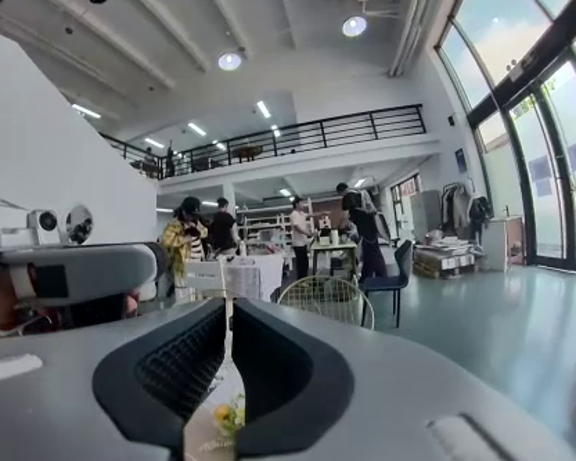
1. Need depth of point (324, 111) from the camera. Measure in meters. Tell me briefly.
4.97 m.
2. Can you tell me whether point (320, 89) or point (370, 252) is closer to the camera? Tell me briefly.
Looks like point (370, 252).
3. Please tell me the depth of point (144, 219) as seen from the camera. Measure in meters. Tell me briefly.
3.34 m or so.
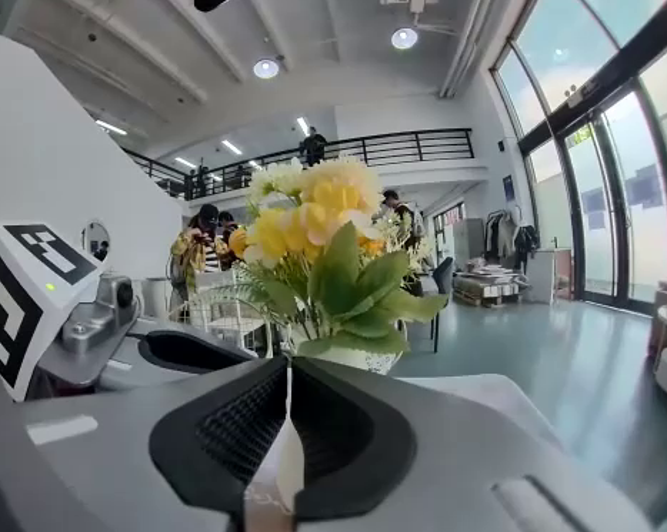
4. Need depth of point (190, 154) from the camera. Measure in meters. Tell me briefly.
6.29 m.
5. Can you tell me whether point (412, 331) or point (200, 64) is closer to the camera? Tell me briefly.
Looks like point (412, 331).
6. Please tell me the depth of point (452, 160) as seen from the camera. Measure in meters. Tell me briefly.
4.16 m or so.
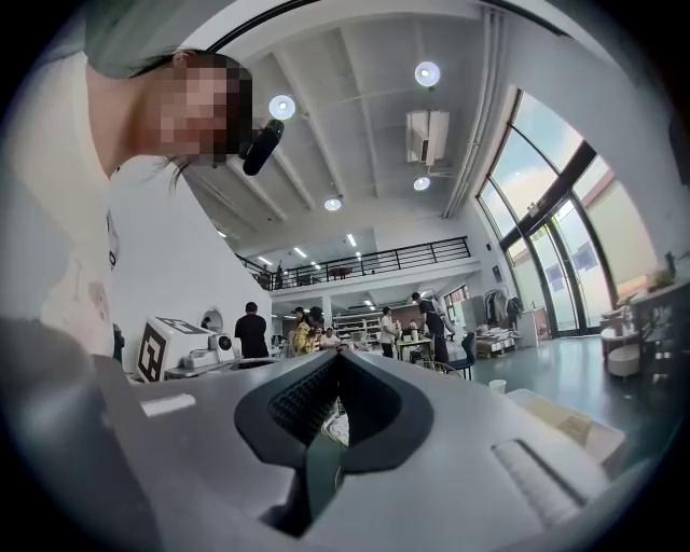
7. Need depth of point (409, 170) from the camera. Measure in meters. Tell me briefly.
4.81 m.
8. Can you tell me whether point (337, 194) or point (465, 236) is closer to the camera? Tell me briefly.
Looks like point (465, 236).
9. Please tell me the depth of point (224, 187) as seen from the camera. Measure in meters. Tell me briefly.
4.78 m or so.
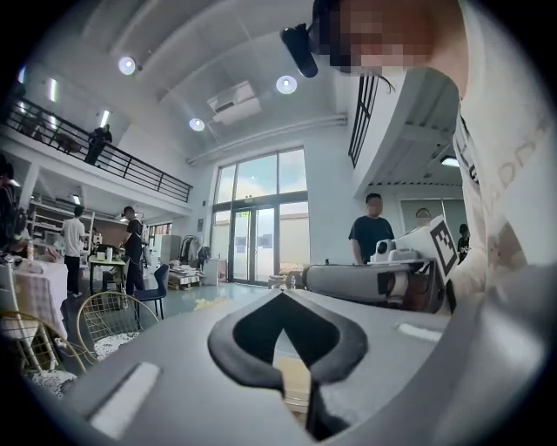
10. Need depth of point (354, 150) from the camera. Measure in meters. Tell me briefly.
2.70 m.
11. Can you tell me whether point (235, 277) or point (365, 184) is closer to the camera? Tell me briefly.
Looks like point (365, 184).
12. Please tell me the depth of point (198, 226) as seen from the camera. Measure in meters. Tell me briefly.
4.18 m or so.
